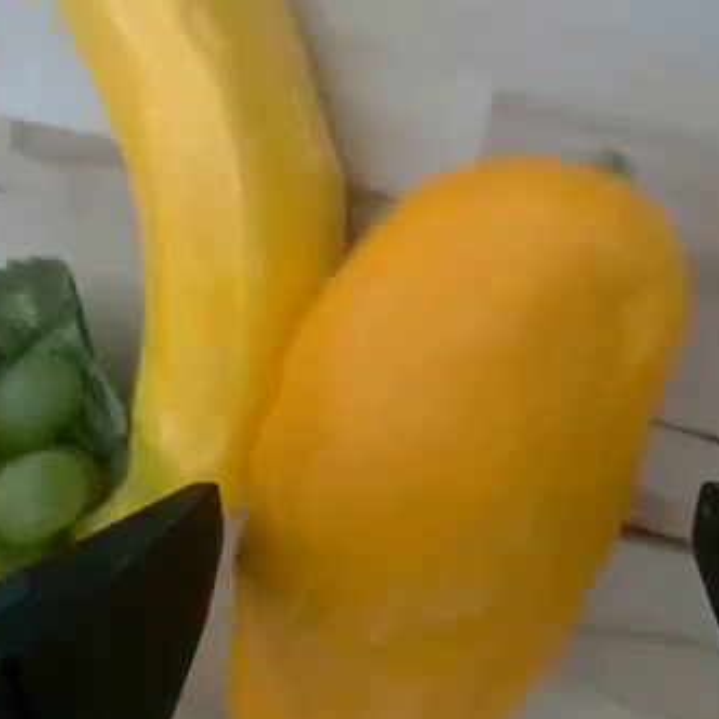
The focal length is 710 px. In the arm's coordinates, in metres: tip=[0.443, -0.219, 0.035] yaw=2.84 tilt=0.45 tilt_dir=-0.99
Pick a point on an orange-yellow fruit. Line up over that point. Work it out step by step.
Orange-yellow fruit: at (451, 434)
Spot straight below the gripper: (459, 512)
Gap right in the image ≈ 0.002 m
Gap up in the image ≈ 0.013 m
Image right, in the arm's axes = (cos(yaw), sin(yaw)) = (cos(2.84), sin(2.84)) = (-0.955, 0.297)
Image up, in the arm's axes = (-sin(yaw), cos(yaw)) = (-0.297, -0.955)
Move = gap right × image right + gap up × image up = 0.002 × (-0.955, 0.297) + 0.013 × (-0.297, -0.955) = (-0.006, -0.012) m
Target = tip + move = (0.443, -0.219) + (-0.006, -0.012) = (0.437, -0.231) m
Length of the move = √((-0.006)² + (-0.012)²) = 0.013 m
Lined up before moving (within 0.02 m)? 0.013 < 0.02, so yes
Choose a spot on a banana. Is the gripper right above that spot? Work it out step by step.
Banana: at (215, 239)
Spot straight below the gripper: (459, 512)
Gap right in the image ≈ -0.046 m
Gap up in the image ≈ 0.044 m
Image right, in the arm's axes = (cos(yaw), sin(yaw)) = (cos(2.84), sin(2.84)) = (-0.955, 0.297)
Image up, in the arm's axes = (-sin(yaw), cos(yaw)) = (-0.297, -0.955)
Move = gap right × image right + gap up × image up = -0.046 × (-0.955, 0.297) + 0.044 × (-0.297, -0.955) = (0.031, -0.056) m
Target = tip + move = (0.443, -0.219) + (0.031, -0.056) = (0.474, -0.275) m
Length of the move = √(0.031² + (-0.056)²) = 0.064 m
Lined up (within 0.02 m)? 0.064 ≥ 0.02, so no
